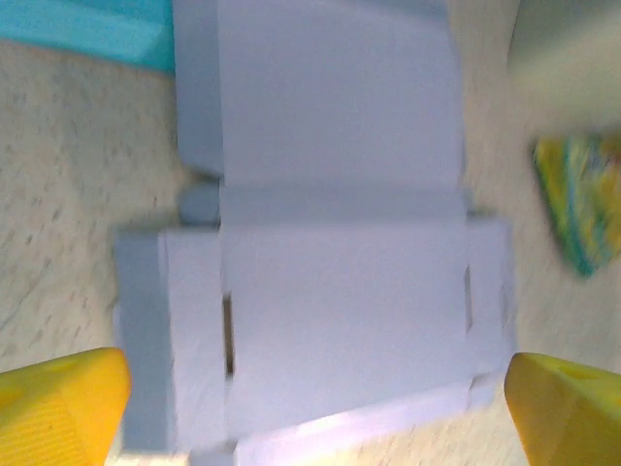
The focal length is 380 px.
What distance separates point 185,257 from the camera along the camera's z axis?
0.22 m

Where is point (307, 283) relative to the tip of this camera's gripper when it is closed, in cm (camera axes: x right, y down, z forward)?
(-0.3, -0.1, 15.5)

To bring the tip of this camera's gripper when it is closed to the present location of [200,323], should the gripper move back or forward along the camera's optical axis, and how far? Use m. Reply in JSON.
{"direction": "forward", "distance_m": 0.128}

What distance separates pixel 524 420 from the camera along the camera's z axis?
8.5cm

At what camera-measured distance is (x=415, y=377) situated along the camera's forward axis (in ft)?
0.95

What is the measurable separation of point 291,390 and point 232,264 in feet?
0.30

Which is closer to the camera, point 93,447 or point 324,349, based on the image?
point 93,447

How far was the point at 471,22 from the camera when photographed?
34.9 centimetres

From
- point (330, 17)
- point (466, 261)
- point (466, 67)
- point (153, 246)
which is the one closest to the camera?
point (153, 246)

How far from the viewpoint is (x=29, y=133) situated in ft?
0.70

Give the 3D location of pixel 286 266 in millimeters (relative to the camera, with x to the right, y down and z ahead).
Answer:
(-15, 22, 242)

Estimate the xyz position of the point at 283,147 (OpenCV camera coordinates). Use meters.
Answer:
(-0.018, -0.056, 0.250)

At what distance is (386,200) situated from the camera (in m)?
0.28

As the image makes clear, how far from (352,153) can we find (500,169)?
0.527 ft

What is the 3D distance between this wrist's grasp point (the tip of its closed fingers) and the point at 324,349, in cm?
16.4

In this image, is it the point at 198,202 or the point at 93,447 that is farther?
the point at 198,202

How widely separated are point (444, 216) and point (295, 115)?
0.14 metres

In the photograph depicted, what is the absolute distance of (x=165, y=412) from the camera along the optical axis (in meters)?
0.22

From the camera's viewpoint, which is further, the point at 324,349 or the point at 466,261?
the point at 466,261

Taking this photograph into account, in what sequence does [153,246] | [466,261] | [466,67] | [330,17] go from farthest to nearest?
[466,67] → [466,261] → [330,17] → [153,246]

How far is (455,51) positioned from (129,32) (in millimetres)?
268

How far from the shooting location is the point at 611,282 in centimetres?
38.9

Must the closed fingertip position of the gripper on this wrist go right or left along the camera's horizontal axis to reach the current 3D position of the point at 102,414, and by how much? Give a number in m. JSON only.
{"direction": "left", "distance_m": 0.048}

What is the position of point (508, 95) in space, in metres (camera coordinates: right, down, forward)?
(0.190, -0.131, 0.358)

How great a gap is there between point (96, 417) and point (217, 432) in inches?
6.54

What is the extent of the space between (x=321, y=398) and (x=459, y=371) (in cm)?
12.7

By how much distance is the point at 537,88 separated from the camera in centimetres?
35.8
